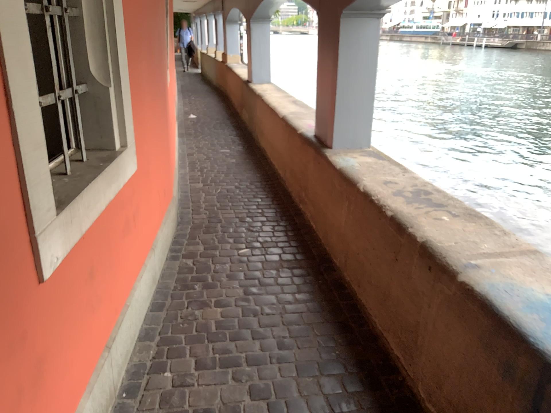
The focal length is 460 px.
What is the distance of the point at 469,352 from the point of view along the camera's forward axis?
4.80 ft

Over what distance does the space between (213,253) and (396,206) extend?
1277mm

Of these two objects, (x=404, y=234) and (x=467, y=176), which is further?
(x=467, y=176)

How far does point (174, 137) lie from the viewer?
11.2 feet

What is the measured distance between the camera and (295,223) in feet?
11.1

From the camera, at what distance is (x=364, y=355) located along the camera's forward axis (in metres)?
2.06

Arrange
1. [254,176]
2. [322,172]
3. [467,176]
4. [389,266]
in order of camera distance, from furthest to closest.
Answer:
[254,176]
[322,172]
[467,176]
[389,266]

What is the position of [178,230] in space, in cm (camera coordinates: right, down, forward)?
(-64, 16, 322)

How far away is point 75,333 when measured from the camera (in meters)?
1.43

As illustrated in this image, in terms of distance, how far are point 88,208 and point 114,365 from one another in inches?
26.5

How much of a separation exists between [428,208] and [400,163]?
2.47ft

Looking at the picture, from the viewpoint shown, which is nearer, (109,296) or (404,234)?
(109,296)

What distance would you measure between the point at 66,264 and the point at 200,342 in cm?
91

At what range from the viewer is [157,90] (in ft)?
8.40

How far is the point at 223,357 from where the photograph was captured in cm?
202

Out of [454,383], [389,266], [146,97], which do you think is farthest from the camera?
[146,97]

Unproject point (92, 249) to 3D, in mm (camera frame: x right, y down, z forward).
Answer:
(-613, 147, 1588)

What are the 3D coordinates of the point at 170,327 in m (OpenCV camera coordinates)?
(-0.48, 0.58, 2.21)

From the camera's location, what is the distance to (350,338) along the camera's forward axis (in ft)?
7.13

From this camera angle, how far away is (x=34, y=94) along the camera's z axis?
1.14 m

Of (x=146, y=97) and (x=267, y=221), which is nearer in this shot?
(x=146, y=97)

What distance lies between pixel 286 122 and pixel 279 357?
8.47 ft

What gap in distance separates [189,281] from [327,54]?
1.71 metres
